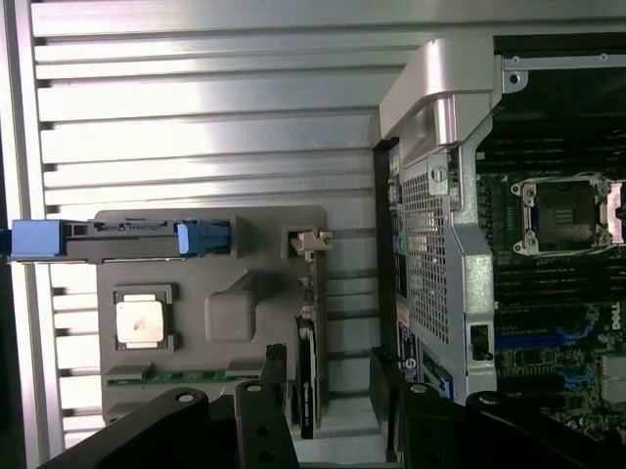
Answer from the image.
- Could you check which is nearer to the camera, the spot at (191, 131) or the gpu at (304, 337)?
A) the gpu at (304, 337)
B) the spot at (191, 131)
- A)
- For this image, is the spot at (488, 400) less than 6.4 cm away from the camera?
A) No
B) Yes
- A)
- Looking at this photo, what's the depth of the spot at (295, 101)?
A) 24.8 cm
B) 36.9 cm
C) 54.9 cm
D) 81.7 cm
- B)
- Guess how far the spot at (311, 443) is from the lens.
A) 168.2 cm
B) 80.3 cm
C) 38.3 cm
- C)
